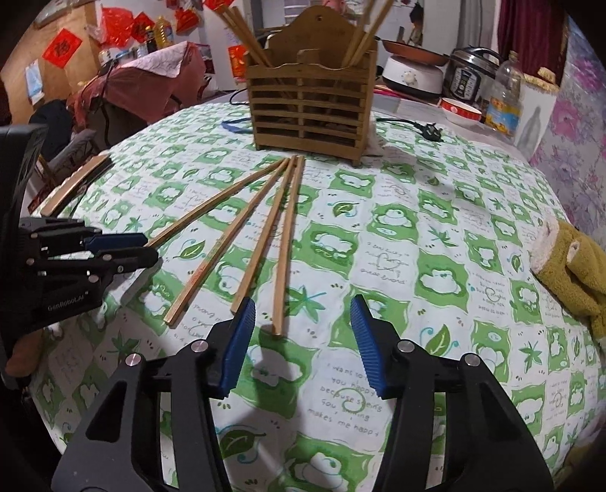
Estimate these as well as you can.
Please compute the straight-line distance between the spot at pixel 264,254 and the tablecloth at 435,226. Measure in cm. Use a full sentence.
Taking depth into account, the spot at pixel 264,254 and the tablecloth at 435,226 are 14.9 centimetres apart.
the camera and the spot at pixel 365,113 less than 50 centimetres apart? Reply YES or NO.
YES
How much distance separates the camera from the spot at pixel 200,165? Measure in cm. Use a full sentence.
The range from the camera to the spot at pixel 200,165 is 26.7 centimetres.
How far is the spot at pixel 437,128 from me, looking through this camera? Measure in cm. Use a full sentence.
The spot at pixel 437,128 lies at roughly 36.4 centimetres from the camera.
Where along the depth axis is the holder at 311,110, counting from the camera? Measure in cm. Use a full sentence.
Seen from the camera, the holder at 311,110 lies at a depth of 23.4 centimetres.
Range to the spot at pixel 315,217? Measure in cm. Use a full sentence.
In this image, the depth of the spot at pixel 315,217 is roughly 19.5 centimetres.
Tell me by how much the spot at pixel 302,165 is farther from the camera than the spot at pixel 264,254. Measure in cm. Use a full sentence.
Seen from the camera, the spot at pixel 302,165 lies further off than the spot at pixel 264,254 by about 8.8 centimetres.
